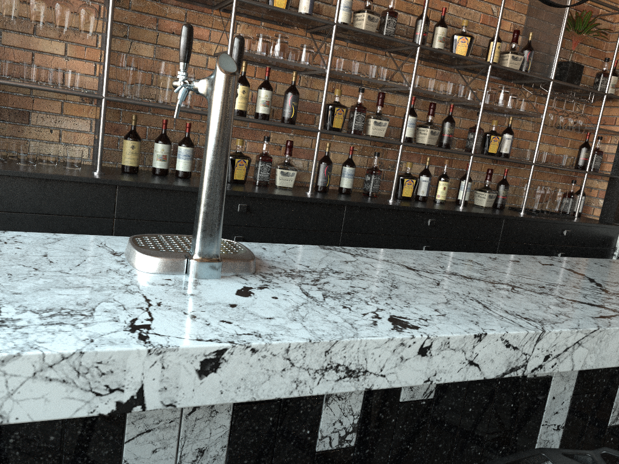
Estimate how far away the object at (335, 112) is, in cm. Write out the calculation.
Edges: (340, 88), (329, 130)
Actual span ≈ 25.7 cm
Span in pixels = √((340 - 329)² + (130 - 88)²) = 43 px
Focal length ≈ 540 px
Depth = focal length × actual span / span in pixels = 540 × 25.7 / 43 = 322.7 cm
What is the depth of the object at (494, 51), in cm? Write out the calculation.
Edges: (498, 34), (494, 63)
Actual span ≈ 19.2 cm
Span in pixels = √((498 - 494)² + (63 - 34)²) = 29 px
Depth = focal length × actual span / span in pixels = 540 × 19.2 / 29 = 357.5 cm
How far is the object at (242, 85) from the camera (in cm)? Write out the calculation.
Edges: (246, 61), (239, 116)
Actual span ≈ 30.1 cm
Span in pixels = √((246 - 239)² + (116 - 61)²) = 55 px
Depth = focal length × actual span / span in pixels = 540 × 30.1 / 55 = 295.5 cm
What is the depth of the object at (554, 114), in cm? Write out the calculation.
Edges: (554, 97), (553, 126)
Actual span ≈ 22.4 cm
Span in pixels = √((554 - 553)² + (126 - 97)²) = 29 px
Depth = focal length × actual span / span in pixels = 540 × 22.4 / 29 = 417.1 cm
